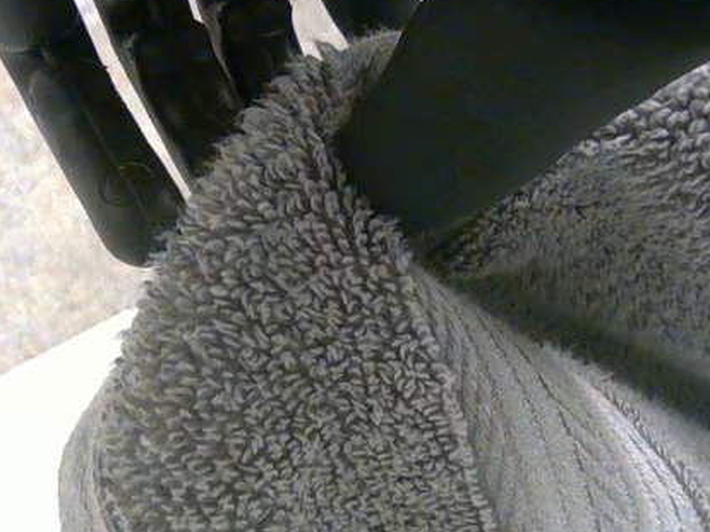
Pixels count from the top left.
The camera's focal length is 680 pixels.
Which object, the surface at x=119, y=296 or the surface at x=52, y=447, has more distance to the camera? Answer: the surface at x=119, y=296
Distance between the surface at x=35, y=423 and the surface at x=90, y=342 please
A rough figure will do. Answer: 0.10m
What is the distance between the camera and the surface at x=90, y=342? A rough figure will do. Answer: 0.64m
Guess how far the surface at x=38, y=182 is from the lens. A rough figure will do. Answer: 0.62m
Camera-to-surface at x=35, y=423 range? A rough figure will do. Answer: 0.56m
